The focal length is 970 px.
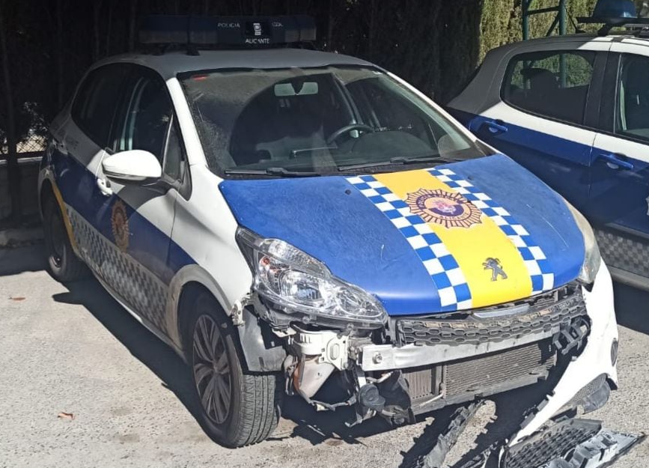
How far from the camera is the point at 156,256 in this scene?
4.57 meters

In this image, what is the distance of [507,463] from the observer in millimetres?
3913

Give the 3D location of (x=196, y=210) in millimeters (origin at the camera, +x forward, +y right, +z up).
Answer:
(4299, -566, 103)

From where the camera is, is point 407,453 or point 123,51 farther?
point 123,51

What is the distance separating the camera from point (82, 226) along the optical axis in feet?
18.5

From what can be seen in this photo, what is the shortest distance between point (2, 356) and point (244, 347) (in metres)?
2.19

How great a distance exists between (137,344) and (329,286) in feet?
6.92

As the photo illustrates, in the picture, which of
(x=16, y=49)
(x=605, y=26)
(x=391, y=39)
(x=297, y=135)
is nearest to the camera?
(x=297, y=135)

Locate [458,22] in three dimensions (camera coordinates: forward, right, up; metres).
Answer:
(10.10, 1.40, 2.21)

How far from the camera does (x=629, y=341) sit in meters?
5.50

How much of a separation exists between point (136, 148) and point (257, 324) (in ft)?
5.50

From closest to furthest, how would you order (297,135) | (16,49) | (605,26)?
1. (297,135)
2. (605,26)
3. (16,49)

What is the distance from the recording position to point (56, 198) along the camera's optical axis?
20.2ft

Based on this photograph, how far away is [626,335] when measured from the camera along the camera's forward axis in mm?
5602

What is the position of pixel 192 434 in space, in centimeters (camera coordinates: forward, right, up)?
(441, -60, -91)

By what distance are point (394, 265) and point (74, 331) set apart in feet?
8.69

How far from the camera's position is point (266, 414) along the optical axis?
406 cm

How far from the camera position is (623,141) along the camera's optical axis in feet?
18.3

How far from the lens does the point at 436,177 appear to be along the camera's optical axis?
15.0 ft

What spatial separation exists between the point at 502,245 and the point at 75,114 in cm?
319

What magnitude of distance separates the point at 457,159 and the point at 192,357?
1.67m

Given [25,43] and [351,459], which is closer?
[351,459]

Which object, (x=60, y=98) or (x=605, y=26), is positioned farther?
(x=60, y=98)
